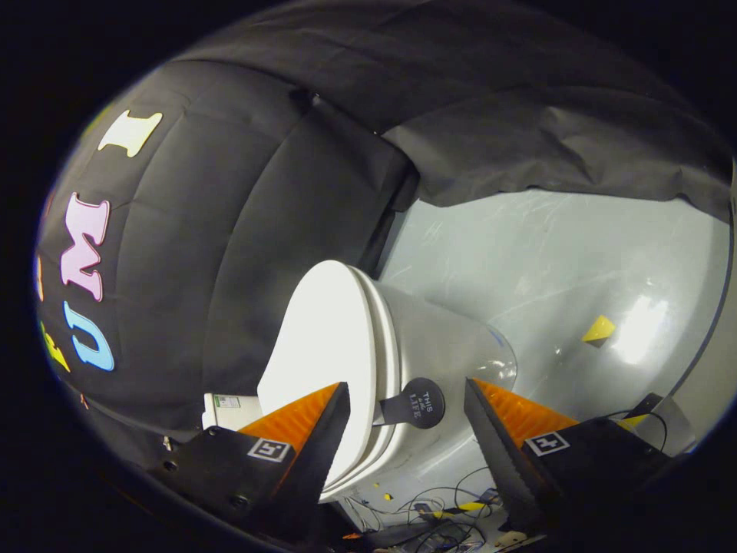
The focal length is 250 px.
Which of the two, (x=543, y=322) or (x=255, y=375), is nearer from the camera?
(x=543, y=322)

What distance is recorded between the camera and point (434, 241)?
72.1 centimetres

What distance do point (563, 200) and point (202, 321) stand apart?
1069 mm

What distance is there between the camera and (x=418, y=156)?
0.721 meters

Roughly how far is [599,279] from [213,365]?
3.751 feet

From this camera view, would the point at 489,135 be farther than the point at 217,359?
No

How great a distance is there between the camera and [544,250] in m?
0.464

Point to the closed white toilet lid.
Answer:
[319,346]

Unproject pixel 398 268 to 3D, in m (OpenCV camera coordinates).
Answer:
(0.096, -0.030, 0.803)

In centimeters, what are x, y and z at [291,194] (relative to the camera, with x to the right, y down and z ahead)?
(-21.8, -25.6, 63.9)

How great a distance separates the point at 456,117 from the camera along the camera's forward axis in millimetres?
493

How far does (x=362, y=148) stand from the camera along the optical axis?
69.8cm

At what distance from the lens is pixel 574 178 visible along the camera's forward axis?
1.295 ft

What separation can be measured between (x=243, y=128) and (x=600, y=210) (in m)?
0.905

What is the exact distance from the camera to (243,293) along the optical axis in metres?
0.681

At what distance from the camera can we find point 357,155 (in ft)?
2.276

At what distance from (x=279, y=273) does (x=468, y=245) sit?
542mm

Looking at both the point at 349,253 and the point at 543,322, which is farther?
the point at 349,253
